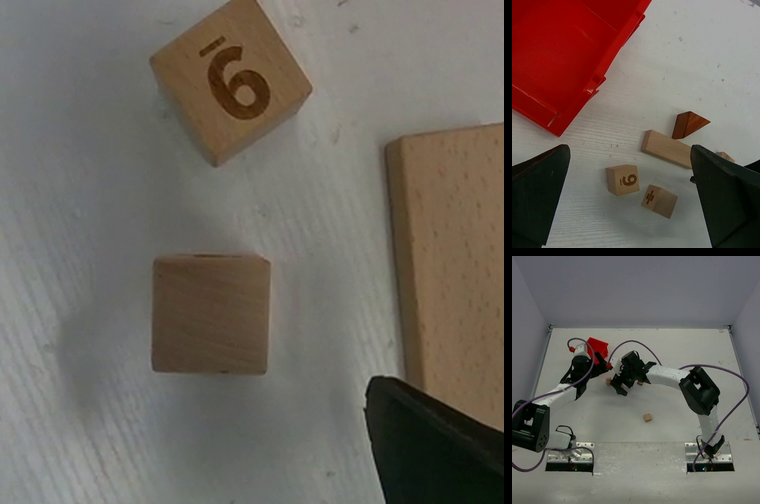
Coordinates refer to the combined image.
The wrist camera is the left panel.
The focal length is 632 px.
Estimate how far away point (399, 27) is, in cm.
18.0
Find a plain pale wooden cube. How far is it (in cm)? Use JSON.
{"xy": [210, 314], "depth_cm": 16.2}
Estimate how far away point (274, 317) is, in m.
0.190
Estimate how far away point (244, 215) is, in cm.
18.7
